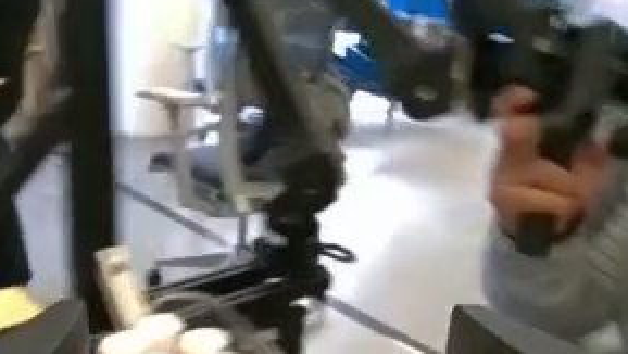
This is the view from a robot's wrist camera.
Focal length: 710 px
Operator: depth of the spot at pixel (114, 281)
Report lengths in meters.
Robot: That's 0.544 m.
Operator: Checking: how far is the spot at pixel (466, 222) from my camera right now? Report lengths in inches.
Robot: Approximately 140.9 in.
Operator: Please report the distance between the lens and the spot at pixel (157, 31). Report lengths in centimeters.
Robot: Maybe 406.1 cm.
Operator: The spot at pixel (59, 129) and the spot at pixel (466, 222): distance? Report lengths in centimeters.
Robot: My estimate is 321.5 cm.
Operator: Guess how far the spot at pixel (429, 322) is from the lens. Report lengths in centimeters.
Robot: Roughly 251.3 cm from the viewpoint.
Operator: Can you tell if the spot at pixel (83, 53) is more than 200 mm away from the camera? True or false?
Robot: true
